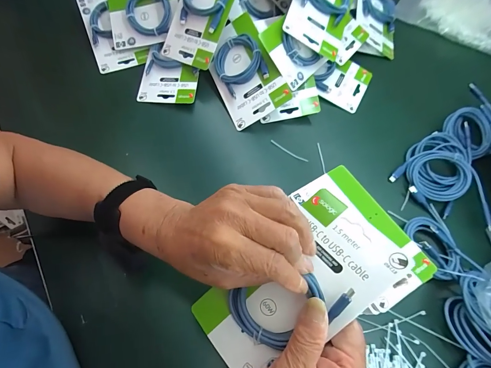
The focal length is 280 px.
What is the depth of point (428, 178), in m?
0.418
